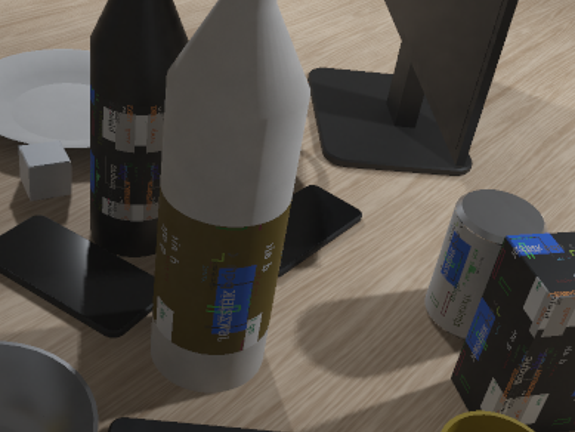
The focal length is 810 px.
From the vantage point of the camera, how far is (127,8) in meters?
0.587

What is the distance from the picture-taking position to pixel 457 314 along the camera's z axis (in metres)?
0.666

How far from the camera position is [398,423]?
1.963 feet

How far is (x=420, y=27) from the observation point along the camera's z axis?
32.69 inches

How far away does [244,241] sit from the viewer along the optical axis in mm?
515

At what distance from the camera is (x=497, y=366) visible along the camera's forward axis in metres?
0.575

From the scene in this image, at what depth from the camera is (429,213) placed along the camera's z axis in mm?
824

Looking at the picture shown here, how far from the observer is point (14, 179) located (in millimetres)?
770

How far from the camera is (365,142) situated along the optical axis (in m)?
0.900
